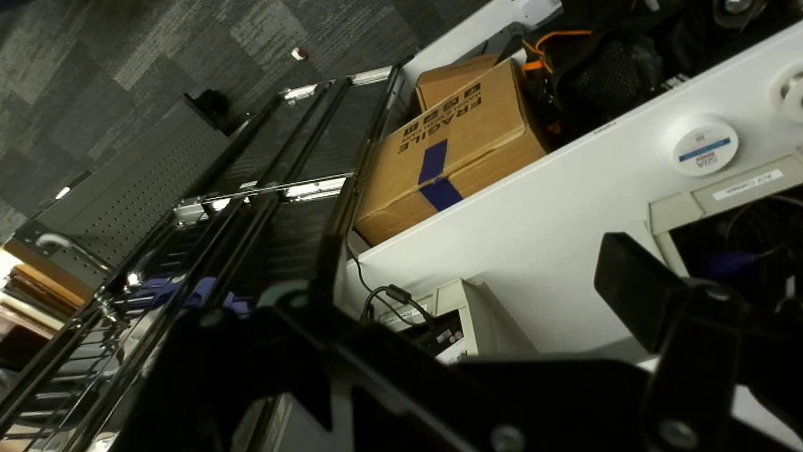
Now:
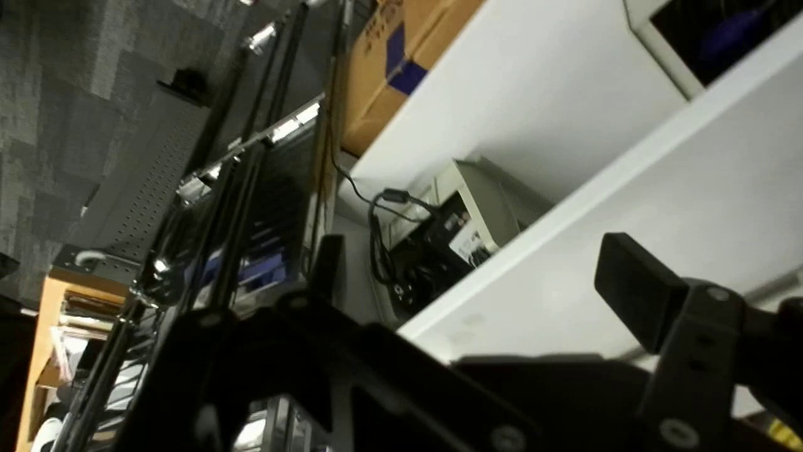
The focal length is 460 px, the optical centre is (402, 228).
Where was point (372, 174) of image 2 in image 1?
[379, 264]
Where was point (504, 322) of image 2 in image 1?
out of view
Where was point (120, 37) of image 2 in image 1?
[166, 43]
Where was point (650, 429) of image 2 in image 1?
on the gripper
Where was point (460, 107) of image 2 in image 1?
[479, 234]
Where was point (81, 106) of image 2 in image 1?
[97, 87]
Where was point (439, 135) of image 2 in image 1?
[452, 252]
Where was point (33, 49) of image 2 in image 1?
[76, 23]
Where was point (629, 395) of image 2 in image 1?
on the gripper
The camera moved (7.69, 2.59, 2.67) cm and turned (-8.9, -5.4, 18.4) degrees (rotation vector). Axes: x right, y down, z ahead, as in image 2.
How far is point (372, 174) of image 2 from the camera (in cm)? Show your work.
Same point in image 1: (379, 264)
Lens distortion: small
With the camera's turn undone = (379, 264) rotated by (8.9, 5.4, -18.4) degrees = (423, 192)
Parallax in x = 423 - 372 = 51 px
Pixels from centre = 423 - 402 = 21 px
Depth = (focal length * move right - pixels from centre * move ahead) / parallax = (460 * 7.69 - 21 * 2.67) / 51 = (3537.4 - 56.07) / 51 = 3481.33 / 51 = 68.3 cm
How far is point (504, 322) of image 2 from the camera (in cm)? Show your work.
Same point in image 1: out of view, so can't triangulate
Depth ≈ 37.4 cm
